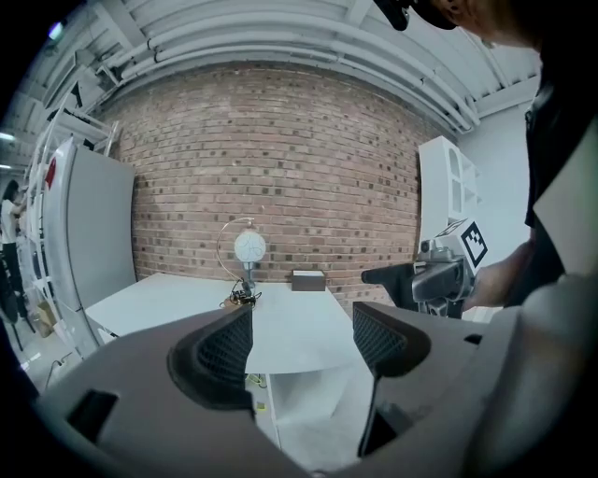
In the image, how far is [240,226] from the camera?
826 millimetres

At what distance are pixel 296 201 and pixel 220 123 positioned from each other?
0.76 meters

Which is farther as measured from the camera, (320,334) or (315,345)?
(320,334)

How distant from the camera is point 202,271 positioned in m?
0.81

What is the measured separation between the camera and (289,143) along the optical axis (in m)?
0.81

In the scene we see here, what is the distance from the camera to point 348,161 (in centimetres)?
88.5

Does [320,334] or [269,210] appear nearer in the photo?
[320,334]

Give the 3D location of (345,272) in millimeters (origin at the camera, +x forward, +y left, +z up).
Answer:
(971, -319, -253)

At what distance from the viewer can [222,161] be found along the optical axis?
760 mm

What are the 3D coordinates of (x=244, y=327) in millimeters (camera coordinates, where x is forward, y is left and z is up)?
(75, 35, -56)

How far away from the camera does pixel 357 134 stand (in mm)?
873

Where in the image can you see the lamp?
(246, 262)

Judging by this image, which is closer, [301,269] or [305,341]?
[305,341]

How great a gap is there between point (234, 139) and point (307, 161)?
504 mm

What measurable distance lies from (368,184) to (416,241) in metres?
0.70

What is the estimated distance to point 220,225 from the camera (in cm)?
80.6

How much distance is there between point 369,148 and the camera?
0.90 metres

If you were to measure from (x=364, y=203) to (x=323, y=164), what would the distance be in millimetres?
391
